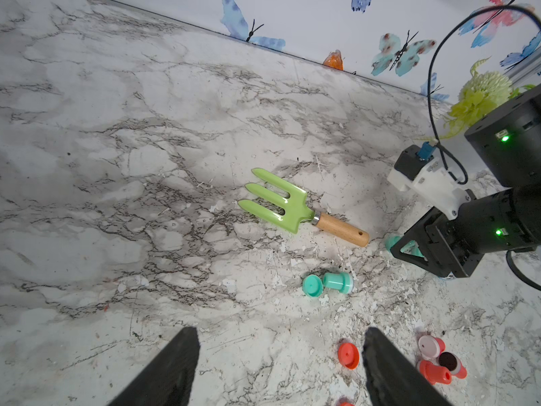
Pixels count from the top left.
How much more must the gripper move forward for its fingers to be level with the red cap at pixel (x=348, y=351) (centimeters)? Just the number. 11.6
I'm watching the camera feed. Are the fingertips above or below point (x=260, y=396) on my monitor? above
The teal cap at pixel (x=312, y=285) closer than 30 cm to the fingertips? yes
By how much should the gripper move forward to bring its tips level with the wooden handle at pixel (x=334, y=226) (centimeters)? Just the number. 21.1
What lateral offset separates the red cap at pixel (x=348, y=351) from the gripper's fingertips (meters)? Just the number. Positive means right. 0.088
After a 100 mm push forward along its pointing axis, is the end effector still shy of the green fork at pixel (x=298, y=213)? yes
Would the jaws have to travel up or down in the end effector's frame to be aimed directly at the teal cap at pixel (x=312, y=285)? down
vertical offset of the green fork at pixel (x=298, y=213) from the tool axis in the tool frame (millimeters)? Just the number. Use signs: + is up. -67
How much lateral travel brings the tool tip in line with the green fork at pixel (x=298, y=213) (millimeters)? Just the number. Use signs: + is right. 30
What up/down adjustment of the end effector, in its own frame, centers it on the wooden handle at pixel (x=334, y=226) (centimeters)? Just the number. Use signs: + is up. -7.8
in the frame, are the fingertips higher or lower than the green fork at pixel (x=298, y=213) lower
